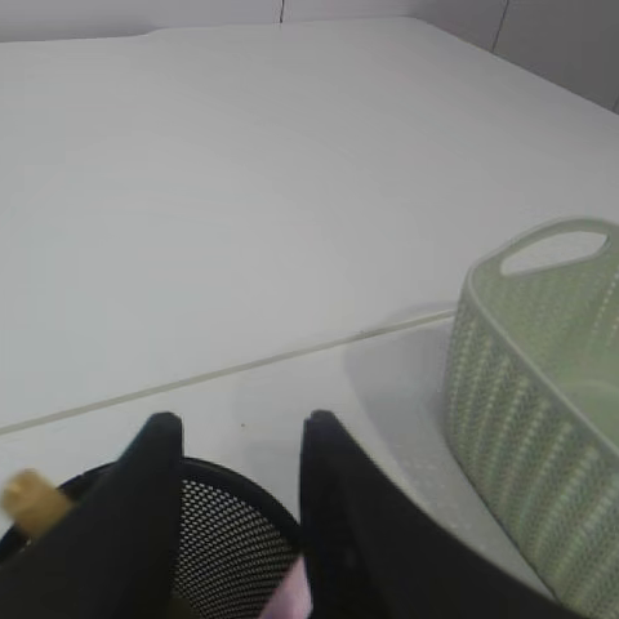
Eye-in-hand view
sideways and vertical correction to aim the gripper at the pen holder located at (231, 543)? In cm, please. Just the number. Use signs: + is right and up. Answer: (-0.2, -5.6)
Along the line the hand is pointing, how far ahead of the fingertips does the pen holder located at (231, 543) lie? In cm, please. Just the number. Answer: 3.8
